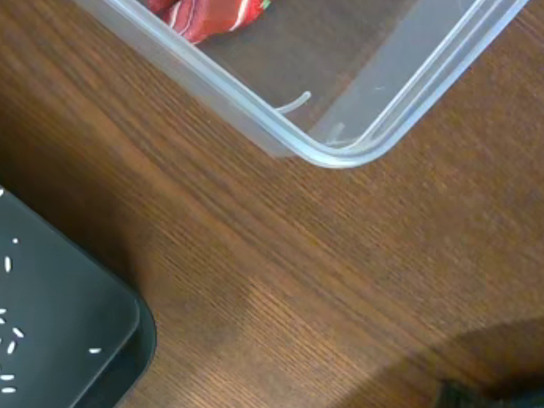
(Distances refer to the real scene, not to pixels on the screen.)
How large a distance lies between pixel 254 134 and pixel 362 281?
3.53 inches

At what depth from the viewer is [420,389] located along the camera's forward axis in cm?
26.5

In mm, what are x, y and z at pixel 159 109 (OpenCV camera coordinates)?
(-55, -46, 242)

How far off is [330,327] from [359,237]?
0.046m

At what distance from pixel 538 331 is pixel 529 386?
1.11 inches

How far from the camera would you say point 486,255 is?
0.890 feet

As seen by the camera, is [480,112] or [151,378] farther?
[480,112]

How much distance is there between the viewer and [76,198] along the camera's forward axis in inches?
9.22

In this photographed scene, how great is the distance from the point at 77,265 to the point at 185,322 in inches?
2.32

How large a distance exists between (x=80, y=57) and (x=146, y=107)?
0.040 metres

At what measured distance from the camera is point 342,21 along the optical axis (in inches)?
10.20

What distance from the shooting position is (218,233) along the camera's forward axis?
247 mm

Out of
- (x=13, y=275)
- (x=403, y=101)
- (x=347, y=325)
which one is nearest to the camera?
(x=403, y=101)

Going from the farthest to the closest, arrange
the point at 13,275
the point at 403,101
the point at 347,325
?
the point at 347,325, the point at 13,275, the point at 403,101

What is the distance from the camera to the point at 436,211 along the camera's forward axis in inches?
10.50

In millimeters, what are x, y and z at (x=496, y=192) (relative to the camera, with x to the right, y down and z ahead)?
(109, -5, 272)

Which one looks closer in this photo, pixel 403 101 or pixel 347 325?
pixel 403 101

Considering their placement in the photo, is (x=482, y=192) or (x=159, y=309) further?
(x=482, y=192)

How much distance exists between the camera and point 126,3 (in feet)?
0.478

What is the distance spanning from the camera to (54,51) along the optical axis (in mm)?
233

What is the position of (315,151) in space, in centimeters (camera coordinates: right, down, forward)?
(1.2, -1.5, 15.4)

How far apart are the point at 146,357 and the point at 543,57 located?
0.243 meters

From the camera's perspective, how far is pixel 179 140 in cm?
24.4
